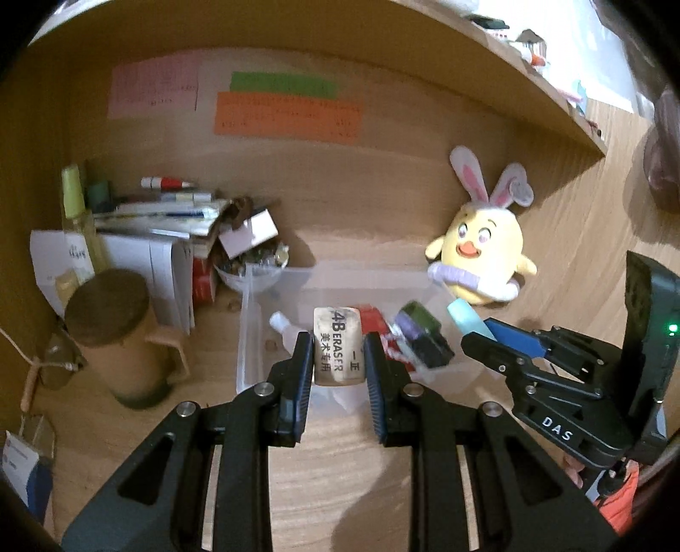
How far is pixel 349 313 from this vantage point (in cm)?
13.2

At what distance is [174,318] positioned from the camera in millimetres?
242

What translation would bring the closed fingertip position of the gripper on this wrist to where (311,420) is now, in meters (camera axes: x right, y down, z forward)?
(-0.027, 0.110, 0.099)

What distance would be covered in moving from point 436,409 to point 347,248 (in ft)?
1.321

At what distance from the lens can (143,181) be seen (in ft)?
0.921

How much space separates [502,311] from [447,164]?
30.0 cm

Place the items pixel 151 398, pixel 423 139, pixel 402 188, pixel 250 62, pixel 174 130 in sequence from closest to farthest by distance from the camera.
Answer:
1. pixel 151 398
2. pixel 250 62
3. pixel 174 130
4. pixel 423 139
5. pixel 402 188

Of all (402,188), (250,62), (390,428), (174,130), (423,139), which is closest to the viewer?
(390,428)

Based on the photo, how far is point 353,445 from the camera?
0.703 ft

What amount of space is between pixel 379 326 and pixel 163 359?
0.248m

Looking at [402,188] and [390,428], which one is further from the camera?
[402,188]

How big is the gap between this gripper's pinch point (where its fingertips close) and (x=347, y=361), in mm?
16

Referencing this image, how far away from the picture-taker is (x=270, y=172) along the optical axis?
1.145 feet

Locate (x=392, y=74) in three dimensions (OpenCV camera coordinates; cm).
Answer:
(7.9, -29.6, 29.8)

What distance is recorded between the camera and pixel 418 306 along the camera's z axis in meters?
0.343

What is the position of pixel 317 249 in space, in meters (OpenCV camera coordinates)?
(-0.037, -0.044, 0.444)

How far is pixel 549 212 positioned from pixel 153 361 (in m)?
0.592

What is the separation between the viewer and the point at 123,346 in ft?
0.468

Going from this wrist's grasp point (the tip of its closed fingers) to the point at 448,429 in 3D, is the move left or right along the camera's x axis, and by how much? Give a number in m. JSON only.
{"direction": "right", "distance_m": 0.031}

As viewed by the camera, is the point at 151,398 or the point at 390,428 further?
the point at 151,398

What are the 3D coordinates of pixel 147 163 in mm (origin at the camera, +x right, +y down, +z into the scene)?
(-275, -160, 276)

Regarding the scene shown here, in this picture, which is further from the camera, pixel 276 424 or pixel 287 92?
pixel 287 92

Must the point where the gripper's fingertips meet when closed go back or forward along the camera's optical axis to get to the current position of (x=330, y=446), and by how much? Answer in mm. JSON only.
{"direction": "forward", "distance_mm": 80}

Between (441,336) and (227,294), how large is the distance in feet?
0.993

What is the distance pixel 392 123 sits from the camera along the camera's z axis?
0.349 m

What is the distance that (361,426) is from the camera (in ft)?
0.768
